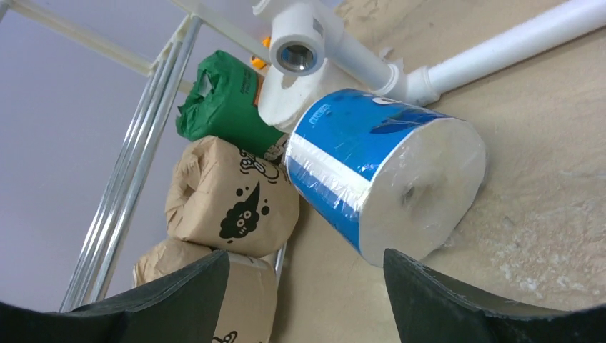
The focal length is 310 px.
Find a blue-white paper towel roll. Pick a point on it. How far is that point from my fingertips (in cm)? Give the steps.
Where the fingertips would meet: pixel (303, 252), depth ≈ 14.6 cm
Blue-white paper towel roll: pixel (386, 158), depth ≈ 17.4 cm
Ahead = object depth - fingertip depth = 17.4 - 14.6 = 2.8 cm
Right of the fingertips ≈ 4.6 cm
Down from the fingertips ≈ -4.5 cm
Total distance = √(ahead² + right² + down²) = √(2.8² + 4.6² + (-4.5)²) = 7.0 cm
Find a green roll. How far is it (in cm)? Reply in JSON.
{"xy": [219, 112], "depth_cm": 32.5}
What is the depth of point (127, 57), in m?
0.414
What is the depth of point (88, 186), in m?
0.686
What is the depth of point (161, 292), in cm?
8.3
